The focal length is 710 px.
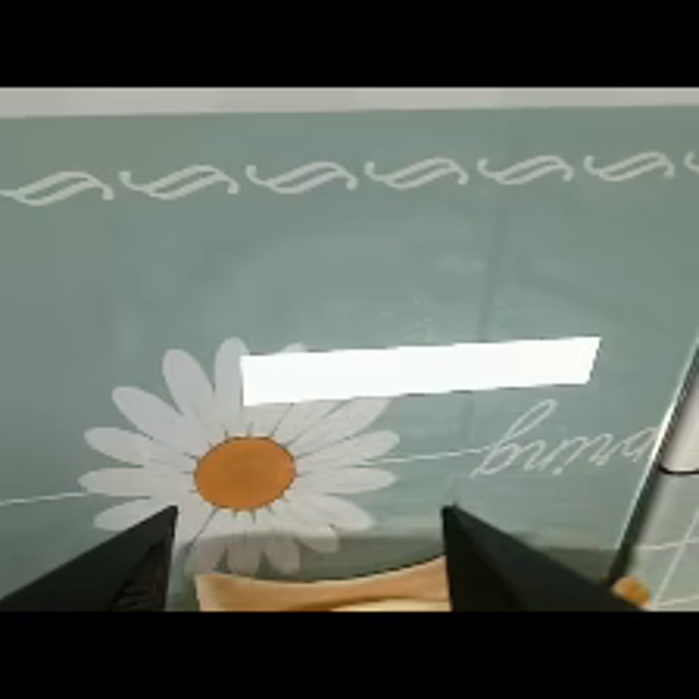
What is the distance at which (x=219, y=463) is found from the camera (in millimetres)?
271

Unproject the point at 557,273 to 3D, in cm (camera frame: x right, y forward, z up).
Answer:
(8.9, 25.1, 4.1)

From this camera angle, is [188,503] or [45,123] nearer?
[45,123]

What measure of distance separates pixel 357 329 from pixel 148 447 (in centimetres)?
8.7

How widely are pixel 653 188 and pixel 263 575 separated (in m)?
0.211

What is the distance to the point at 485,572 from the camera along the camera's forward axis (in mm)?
164

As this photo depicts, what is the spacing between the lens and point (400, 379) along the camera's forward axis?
264mm

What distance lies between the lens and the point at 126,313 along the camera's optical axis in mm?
230

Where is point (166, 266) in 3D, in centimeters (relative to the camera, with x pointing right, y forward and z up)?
(-4.3, 22.3, 3.8)

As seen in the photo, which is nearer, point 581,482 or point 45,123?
point 45,123

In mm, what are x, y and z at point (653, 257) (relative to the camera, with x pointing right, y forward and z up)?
(124, 255, 47)

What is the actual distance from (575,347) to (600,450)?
0.193ft

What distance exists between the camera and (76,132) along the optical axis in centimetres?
19.6

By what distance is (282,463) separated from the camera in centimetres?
27.6

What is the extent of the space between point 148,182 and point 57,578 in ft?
0.384

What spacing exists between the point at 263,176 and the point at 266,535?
0.150m

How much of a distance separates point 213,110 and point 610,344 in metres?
0.170

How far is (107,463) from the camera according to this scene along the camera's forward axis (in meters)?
0.262

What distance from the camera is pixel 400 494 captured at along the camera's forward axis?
0.296 meters

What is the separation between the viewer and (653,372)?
284mm
